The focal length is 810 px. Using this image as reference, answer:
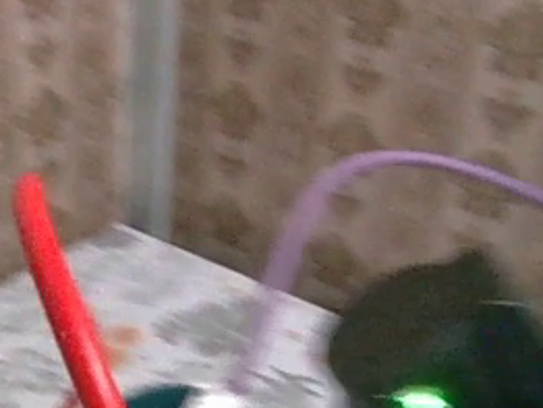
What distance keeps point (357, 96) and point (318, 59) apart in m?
0.055

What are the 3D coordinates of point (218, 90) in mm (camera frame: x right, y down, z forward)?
(-61, -127, 909)

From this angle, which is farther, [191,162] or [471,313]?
[191,162]

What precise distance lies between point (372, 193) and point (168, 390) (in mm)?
338

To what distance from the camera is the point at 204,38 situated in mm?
895

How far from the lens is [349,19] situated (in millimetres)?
799

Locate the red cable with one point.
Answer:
(94,369)

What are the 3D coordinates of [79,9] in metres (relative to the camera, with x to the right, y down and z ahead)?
(-0.201, -0.204, 0.837)

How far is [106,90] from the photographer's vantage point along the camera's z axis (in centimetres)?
91.0

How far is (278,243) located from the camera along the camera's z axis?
936 millimetres

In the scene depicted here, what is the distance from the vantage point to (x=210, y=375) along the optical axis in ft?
2.401

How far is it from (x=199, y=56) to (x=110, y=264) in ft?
0.825

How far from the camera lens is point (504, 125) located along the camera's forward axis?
755mm

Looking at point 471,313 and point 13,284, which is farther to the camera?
point 13,284

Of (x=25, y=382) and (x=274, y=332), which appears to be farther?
(x=274, y=332)

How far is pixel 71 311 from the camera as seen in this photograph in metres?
0.070

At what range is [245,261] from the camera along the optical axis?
970 millimetres

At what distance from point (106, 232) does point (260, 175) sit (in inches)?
7.85
